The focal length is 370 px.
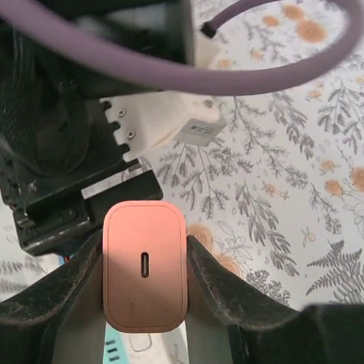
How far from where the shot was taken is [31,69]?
0.516ft

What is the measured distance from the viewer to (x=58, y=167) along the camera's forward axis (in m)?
0.22

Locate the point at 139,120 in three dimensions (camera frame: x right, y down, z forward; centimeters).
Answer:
(-2.7, -3.8, 23.2)

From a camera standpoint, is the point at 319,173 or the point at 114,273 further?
the point at 319,173

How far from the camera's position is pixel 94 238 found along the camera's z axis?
13.5 centimetres

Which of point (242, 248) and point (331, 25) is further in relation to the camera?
point (331, 25)

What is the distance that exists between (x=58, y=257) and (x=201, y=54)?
229mm

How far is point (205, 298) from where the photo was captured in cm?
8.6

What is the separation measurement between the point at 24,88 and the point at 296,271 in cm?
30.3

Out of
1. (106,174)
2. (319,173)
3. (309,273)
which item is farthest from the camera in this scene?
(319,173)

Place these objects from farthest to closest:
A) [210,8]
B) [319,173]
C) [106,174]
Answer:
[210,8] → [319,173] → [106,174]

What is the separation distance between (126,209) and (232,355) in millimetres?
71

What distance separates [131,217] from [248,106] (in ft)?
1.19

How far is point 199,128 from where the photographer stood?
0.24 meters

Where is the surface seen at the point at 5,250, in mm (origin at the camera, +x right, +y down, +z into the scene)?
(-171, 66, 342)

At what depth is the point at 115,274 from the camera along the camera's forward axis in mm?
118

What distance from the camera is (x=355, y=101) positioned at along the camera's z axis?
0.47m

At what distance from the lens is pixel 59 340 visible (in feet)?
0.21

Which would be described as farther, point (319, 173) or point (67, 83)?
point (319, 173)

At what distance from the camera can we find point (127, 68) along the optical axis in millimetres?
101

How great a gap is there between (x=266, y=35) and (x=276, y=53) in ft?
0.11

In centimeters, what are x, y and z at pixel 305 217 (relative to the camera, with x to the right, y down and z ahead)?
(12.7, 3.7, 39.6)

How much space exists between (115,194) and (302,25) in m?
0.41
